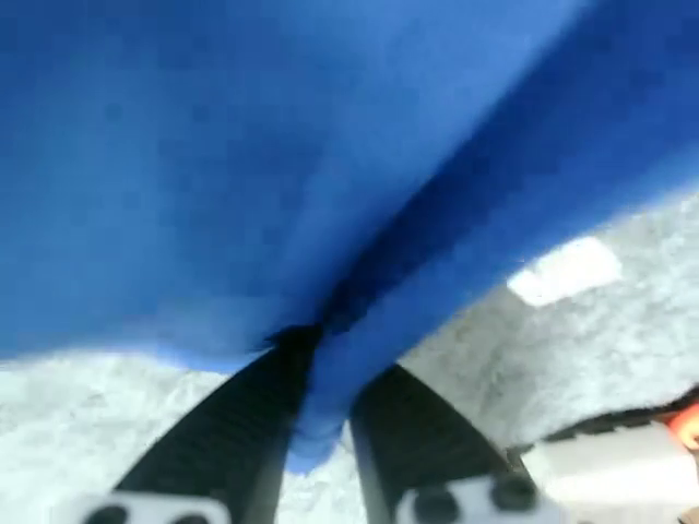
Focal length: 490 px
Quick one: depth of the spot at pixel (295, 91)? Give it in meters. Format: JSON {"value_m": 0.089}
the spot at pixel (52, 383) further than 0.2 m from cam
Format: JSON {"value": false}
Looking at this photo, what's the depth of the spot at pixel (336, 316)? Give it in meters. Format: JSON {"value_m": 0.116}
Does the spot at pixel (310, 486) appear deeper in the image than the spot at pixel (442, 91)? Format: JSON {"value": true}
